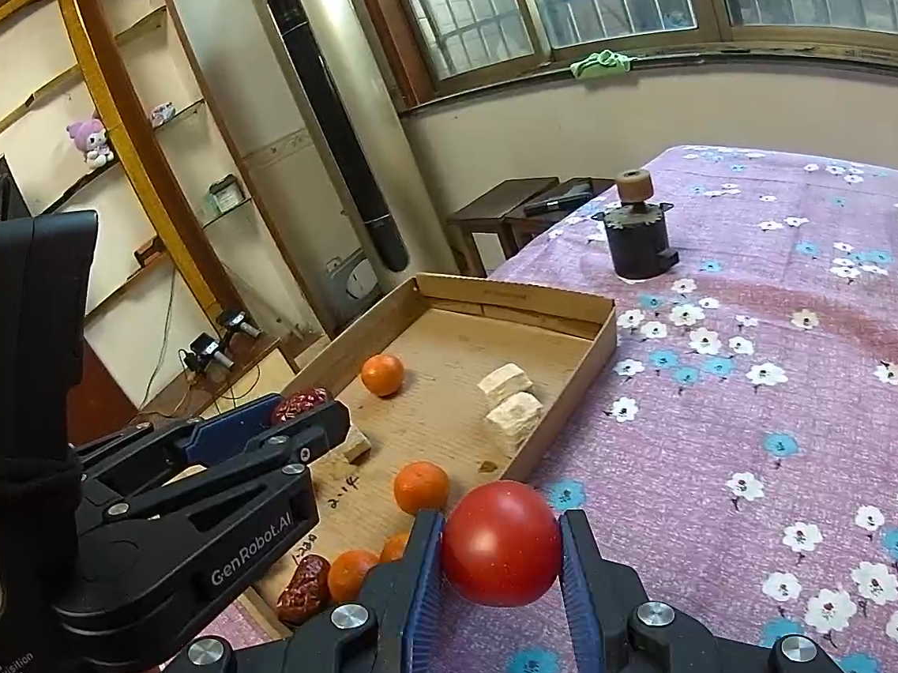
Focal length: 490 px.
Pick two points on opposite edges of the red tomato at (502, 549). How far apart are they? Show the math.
Actual size ~ 3.1 cm
Edges: (502, 479), (502, 607)
Apparent size = 607 - 479 = 128 px
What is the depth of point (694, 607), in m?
0.20
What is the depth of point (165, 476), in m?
0.16
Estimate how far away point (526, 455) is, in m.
0.27
